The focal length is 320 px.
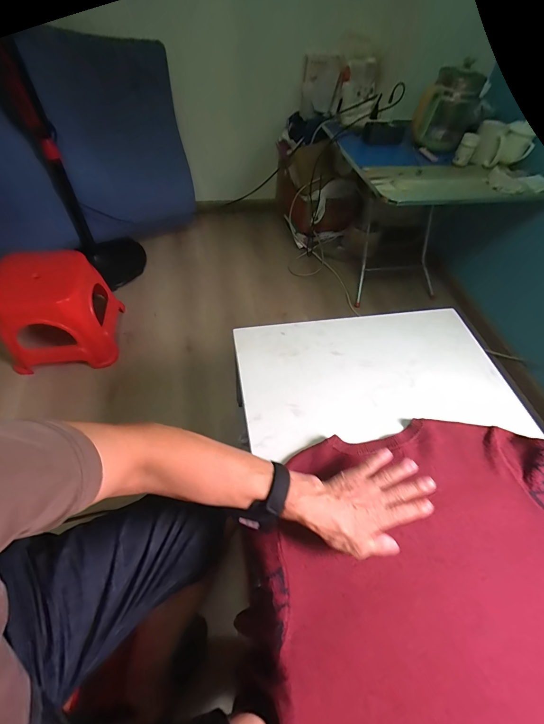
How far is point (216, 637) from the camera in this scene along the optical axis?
0.682 meters

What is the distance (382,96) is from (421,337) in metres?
0.929

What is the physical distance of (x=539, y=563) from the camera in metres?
0.427

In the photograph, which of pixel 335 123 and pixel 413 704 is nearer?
pixel 413 704

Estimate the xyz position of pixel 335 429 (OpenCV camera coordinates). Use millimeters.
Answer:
(104, 111, 524)

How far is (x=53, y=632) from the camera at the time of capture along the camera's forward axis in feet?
1.245

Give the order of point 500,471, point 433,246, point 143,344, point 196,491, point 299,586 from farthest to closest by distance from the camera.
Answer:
point 433,246
point 143,344
point 500,471
point 299,586
point 196,491

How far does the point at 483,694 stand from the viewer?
1.149 feet

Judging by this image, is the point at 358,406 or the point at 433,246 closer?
the point at 358,406

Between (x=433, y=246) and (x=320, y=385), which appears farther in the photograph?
(x=433, y=246)

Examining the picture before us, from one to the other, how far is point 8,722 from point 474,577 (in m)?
0.505

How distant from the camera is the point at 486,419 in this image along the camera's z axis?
539 mm

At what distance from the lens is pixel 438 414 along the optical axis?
550mm

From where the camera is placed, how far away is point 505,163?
39.42 inches

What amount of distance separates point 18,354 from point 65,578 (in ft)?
2.641

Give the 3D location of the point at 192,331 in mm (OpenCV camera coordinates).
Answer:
(-293, -110, 1177)

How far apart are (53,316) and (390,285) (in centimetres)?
122.8

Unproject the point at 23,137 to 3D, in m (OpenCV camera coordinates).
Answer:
(-0.646, -0.584, 0.834)

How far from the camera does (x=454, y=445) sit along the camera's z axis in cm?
51.5

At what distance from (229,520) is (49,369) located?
32.58 inches

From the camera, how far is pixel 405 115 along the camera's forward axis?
1.034 metres

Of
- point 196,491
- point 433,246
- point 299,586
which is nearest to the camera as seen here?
point 196,491

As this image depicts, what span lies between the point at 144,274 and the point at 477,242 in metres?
1.371
